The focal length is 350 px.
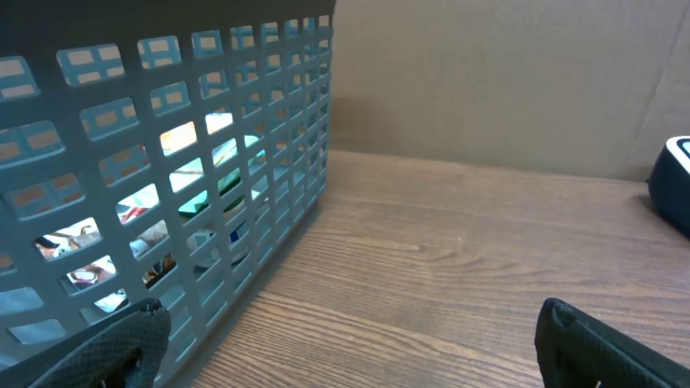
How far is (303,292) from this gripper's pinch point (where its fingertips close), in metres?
0.260

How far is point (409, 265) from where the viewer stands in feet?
1.226

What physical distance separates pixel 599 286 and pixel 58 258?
42.0 cm

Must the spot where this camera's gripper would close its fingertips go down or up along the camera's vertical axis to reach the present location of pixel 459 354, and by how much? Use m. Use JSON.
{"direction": "down", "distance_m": 0.093}

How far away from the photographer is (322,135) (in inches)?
16.56

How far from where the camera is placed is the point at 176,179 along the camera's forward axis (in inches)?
9.26

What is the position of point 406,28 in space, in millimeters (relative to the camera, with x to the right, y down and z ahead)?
(95, -264, 554)

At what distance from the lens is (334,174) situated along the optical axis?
22.94 inches

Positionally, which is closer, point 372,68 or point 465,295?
point 465,295

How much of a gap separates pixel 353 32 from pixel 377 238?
368 millimetres

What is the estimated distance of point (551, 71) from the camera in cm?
50.6

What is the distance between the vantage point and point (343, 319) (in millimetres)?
313

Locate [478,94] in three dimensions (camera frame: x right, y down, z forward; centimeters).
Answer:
(21.0, -16.1, 55.8)

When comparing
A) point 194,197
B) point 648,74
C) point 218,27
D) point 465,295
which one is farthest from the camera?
point 648,74

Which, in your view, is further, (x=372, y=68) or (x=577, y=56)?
(x=372, y=68)

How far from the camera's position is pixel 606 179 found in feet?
1.741

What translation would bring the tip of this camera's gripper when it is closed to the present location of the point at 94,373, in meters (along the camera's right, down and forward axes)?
(-0.048, 0.001, -0.028)

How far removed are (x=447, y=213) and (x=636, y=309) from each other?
0.212 m

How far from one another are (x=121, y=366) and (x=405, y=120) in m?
0.593

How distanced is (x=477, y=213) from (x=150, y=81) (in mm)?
400

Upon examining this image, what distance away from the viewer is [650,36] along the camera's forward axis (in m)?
0.447

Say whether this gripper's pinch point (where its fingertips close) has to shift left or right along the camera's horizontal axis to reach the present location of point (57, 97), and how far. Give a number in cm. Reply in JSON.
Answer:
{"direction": "left", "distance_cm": 11.3}

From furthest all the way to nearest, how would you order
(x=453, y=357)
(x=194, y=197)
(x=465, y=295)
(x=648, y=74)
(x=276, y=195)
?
(x=648, y=74)
(x=276, y=195)
(x=465, y=295)
(x=453, y=357)
(x=194, y=197)

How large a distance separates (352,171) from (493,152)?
0.241m

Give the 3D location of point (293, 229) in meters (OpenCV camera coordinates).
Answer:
(-0.067, 0.043, 0.441)

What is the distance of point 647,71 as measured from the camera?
1.524 ft

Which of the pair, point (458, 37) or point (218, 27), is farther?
point (458, 37)
